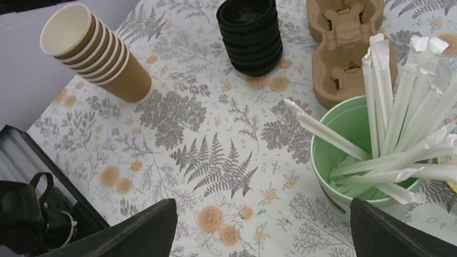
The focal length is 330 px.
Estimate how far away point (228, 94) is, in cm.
54.8
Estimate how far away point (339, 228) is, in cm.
42.3
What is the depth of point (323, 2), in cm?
49.6
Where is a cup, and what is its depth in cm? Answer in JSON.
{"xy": [69, 30], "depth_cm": 47.4}
